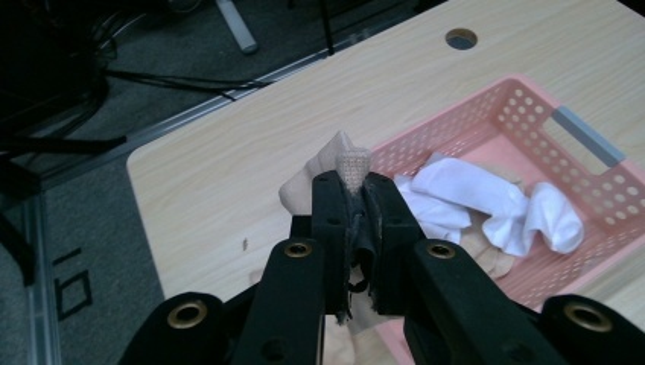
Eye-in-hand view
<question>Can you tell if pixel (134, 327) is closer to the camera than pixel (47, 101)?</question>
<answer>Yes.</answer>
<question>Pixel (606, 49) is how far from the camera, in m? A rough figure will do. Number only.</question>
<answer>0.49</answer>
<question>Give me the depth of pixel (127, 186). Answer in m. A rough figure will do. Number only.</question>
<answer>1.23</answer>
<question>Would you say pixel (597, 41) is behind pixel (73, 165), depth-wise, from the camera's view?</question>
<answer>No.</answer>
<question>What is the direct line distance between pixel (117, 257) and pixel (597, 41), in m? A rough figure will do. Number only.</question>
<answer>1.35</answer>
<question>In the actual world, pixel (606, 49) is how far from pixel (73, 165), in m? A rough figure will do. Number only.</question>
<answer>1.61</answer>
